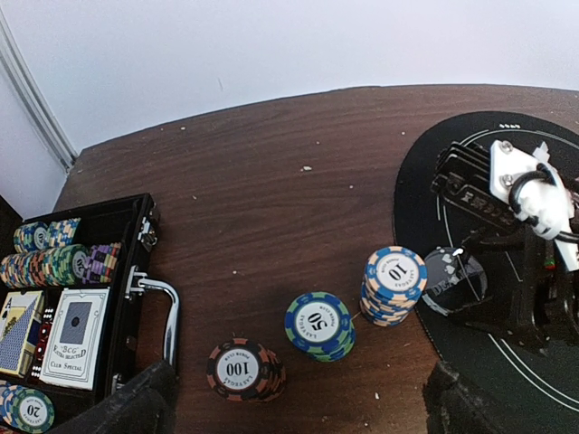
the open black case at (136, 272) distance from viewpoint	23 cm
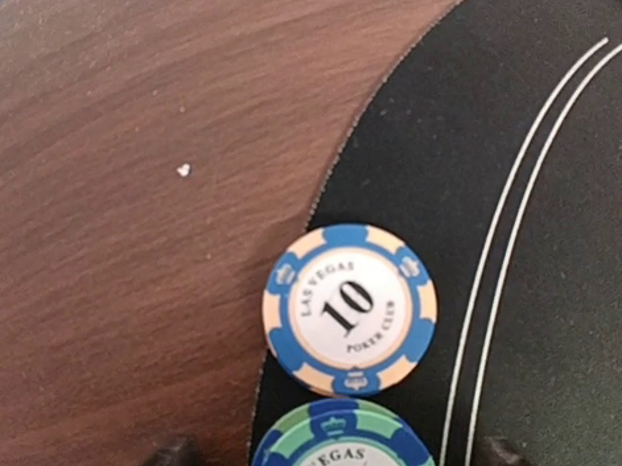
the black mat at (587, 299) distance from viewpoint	10 cm
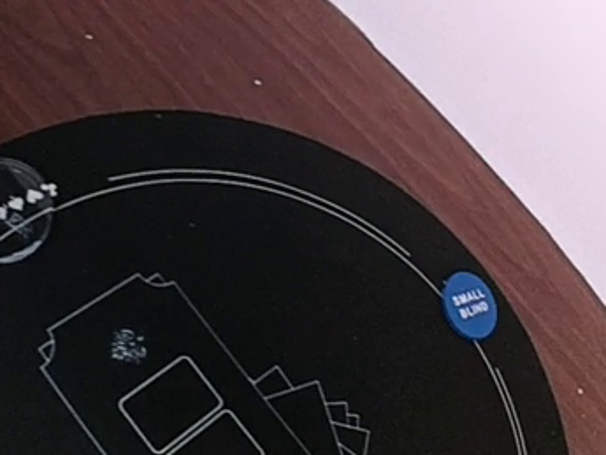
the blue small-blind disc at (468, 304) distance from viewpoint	40 cm
